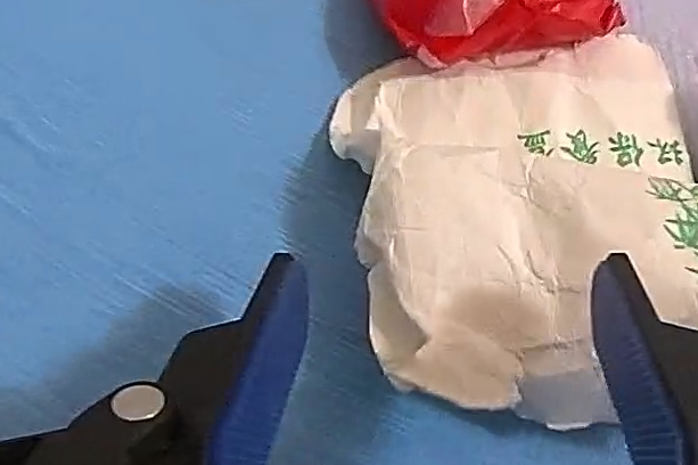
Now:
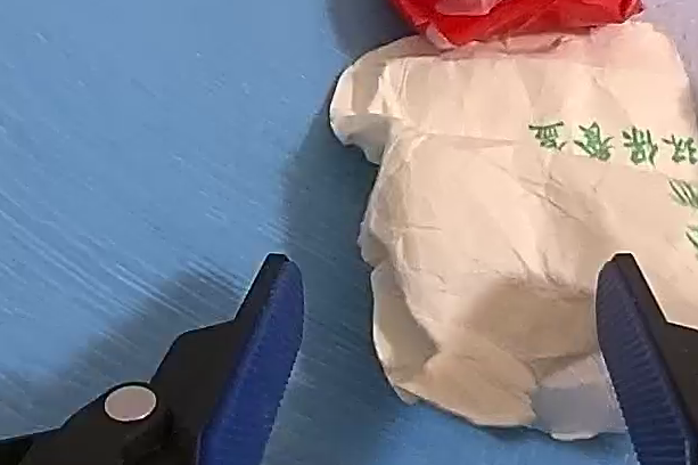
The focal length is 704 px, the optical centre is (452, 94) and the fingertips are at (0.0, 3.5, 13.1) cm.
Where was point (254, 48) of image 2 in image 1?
[257, 74]
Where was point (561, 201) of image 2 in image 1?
[543, 200]
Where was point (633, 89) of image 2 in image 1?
[618, 97]
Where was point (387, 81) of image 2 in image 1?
[383, 99]
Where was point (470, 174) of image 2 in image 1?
[458, 180]
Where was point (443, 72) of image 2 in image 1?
[435, 89]
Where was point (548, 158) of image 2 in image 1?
[531, 162]
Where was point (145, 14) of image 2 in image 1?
[153, 46]
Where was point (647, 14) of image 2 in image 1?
[630, 26]
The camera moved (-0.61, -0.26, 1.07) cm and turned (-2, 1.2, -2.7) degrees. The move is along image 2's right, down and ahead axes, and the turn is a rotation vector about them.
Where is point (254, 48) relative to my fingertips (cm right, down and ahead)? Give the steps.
Match in image 1: (257, 74)
Lens distortion: small
Without the rotation = (257, 74) rotated by (2, -1.2, 2.7) degrees = (242, 40)
Shift in x = 242 - 254 = -12 px
Pixels from centre = 242 - 452 = -210 px
Depth = (focal length * move right - pixels from centre * move ahead) / shift = (704 * (-0.61) - (-210) * 1.07) / (-12) = (-429.44 - (-224.7)) / (-12) = -204.74 / (-12) = 17.1 cm
Right of the camera = (x - centre x) * depth / focal length = (254 - 452) * 17.1 / 704 = -4.8 cm
Down from the camera = (y - centre y) * depth / focal length = (48 - 94) * 17.1 / 704 = -1.1 cm
Offset = (right, down, depth) - fingertips = (-4.8, -1.1, 17.1) - (0.0, 3.5, 13.1) = (-4.8, -4.6, 4.0) cm
Between the fingers? no
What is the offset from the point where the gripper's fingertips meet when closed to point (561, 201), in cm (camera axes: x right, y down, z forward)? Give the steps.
Match in image 1: (543, 200)
Lens distortion: small
Without the rotation = (543, 200) rotated by (2, -1.2, 2.7) degrees = (523, 179)
Shift in x = 523 - 561 = -38 px
Pixels from centre = 523 - 452 = 71 px
Depth = (focal length * move right - pixels from centre * move ahead) / shift = (704 * (-0.61) - 71 * 1.07) / (-38) = (-429.44 - 75.97) / (-38) = -505.41 / (-38) = 13.3 cm
Right of the camera = (x - centre x) * depth / focal length = (561 - 452) * 13.3 / 704 = 2.1 cm
Down from the camera = (y - centre y) * depth / focal length = (201 - 94) * 13.3 / 704 = 2.0 cm
Offset = (right, down, depth) - fingertips = (2.1, 2.0, 13.3) - (0.0, 3.5, 13.1) = (2.1, -1.5, 0.2) cm
Between the fingers? maybe
